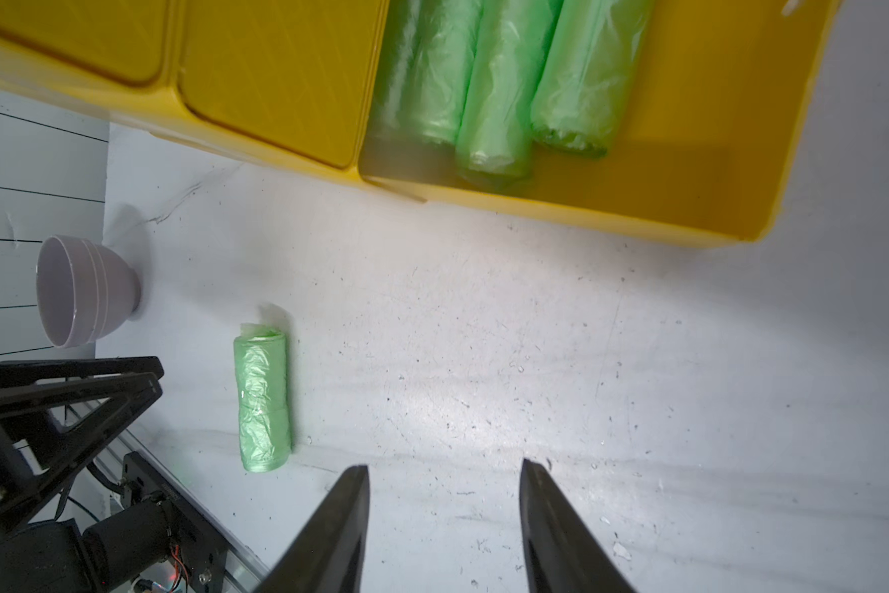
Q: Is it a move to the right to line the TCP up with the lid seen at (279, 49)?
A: Nope
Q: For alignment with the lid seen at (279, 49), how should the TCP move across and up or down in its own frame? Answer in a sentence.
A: In the gripper's own frame, pointing the fingers straight at the lid seen at (279, 49) calls for a shift of 2.2 inches left and 4.1 inches up.
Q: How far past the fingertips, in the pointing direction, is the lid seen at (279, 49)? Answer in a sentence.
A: The gripper's remaining advance to be level with the lid seen at (279, 49) is 2.8 inches.
